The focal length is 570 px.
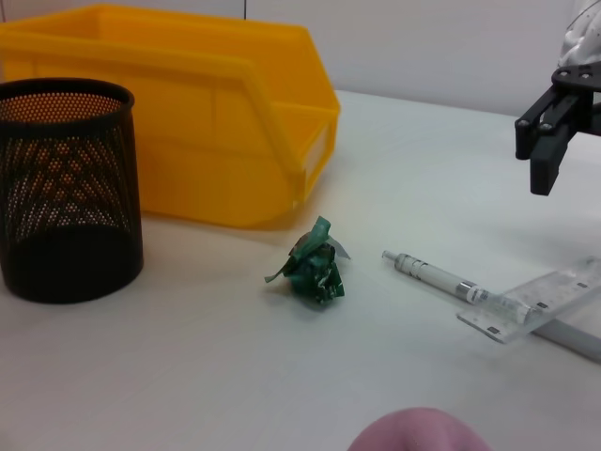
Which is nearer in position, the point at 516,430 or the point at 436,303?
the point at 516,430

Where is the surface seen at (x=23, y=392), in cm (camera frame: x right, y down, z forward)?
(-12.2, 7.4, 26.0)

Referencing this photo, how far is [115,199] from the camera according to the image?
31.3cm

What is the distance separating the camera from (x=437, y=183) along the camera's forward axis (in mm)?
506

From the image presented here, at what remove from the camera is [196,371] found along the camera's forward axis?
0.278 meters

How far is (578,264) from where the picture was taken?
1.292 feet

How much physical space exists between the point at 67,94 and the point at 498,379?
0.286 m

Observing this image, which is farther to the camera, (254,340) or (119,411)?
(254,340)

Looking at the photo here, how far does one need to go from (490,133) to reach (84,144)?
0.486m

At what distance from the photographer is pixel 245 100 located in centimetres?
34.8

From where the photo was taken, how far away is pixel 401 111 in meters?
0.702

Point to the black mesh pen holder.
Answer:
(66, 188)

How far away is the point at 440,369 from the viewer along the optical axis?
0.291 m

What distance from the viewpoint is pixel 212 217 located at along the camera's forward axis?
1.327 ft

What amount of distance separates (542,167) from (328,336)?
0.446ft

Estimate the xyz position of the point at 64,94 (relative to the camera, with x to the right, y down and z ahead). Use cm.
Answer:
(-13.5, -7.8, 33.9)

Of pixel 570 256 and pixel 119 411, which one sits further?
pixel 570 256

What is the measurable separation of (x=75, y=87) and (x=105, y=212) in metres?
0.083
